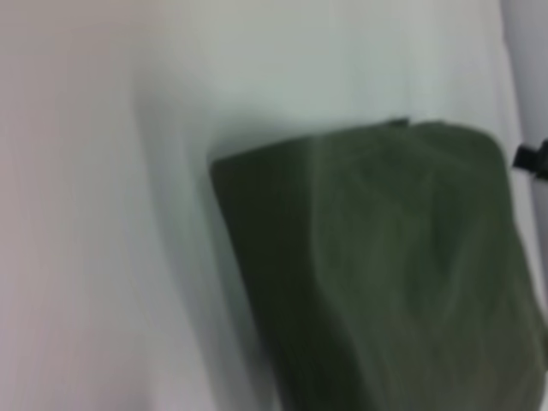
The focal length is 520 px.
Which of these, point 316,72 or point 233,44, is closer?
point 233,44

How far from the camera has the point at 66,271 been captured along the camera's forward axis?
156 millimetres

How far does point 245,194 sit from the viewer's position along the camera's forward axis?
0.688ft

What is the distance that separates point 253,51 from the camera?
247 millimetres

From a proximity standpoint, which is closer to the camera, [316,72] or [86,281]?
[86,281]

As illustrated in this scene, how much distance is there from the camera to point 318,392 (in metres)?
0.209

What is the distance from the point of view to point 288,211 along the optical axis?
208 millimetres

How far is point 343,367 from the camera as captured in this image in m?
0.208

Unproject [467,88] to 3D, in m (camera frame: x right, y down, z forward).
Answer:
(0.202, -0.122, 0.532)

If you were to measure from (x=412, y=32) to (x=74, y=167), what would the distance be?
33.9cm

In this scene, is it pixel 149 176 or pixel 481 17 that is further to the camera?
pixel 481 17

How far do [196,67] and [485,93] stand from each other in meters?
0.463

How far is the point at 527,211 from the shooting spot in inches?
26.37

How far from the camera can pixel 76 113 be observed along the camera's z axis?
0.545 ft

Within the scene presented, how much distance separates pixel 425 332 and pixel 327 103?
13.6cm

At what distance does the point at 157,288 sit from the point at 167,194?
0.113 feet

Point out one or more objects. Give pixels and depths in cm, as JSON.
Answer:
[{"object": "dark block", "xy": [385, 274], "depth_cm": 25.4}]

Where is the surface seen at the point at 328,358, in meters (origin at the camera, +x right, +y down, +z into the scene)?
(0.024, 0.059, 0.207)
